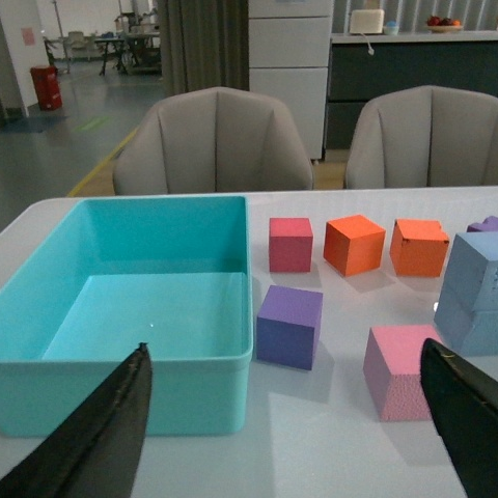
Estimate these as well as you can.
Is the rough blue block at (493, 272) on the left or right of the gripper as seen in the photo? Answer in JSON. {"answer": "right"}
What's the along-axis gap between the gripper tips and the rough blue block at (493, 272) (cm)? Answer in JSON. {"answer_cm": 25.0}
